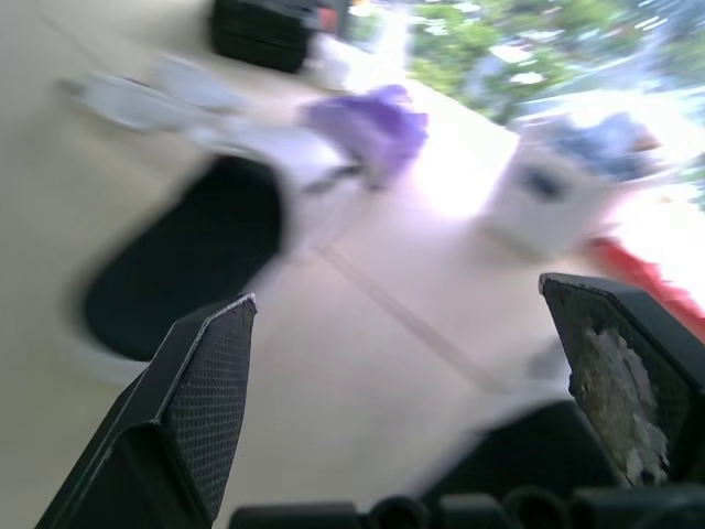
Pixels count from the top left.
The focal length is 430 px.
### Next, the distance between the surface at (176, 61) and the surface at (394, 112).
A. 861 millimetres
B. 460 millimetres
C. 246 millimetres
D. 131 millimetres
C.

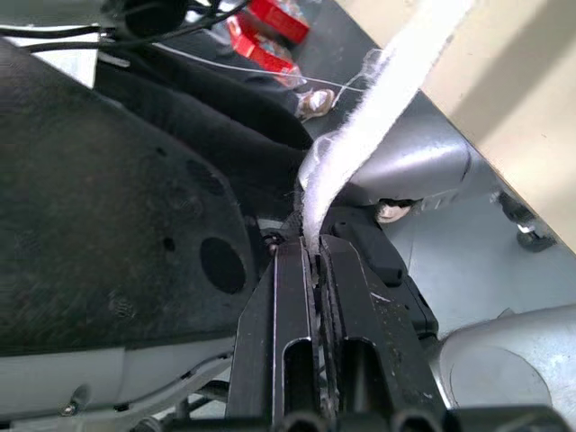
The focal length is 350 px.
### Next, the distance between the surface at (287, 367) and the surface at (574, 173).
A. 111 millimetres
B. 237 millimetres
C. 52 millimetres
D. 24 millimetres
A.

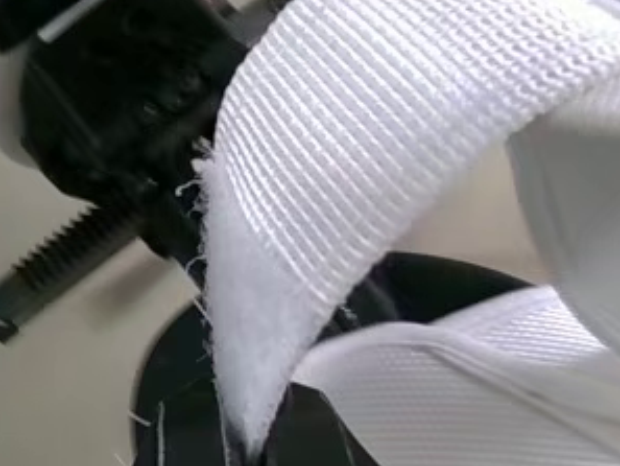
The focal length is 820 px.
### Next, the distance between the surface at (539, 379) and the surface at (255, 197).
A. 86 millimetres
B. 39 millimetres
A.

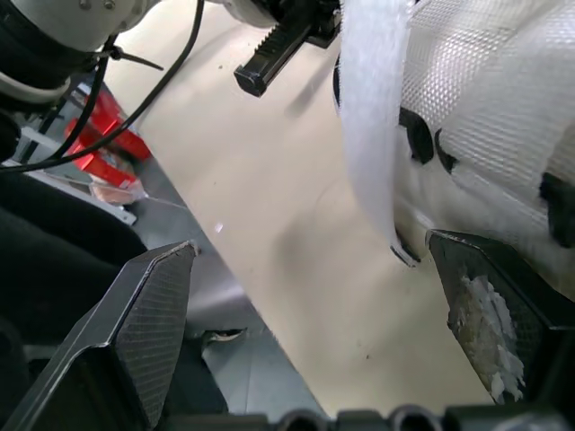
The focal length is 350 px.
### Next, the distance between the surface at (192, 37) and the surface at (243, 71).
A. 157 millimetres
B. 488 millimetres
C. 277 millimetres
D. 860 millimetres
A.

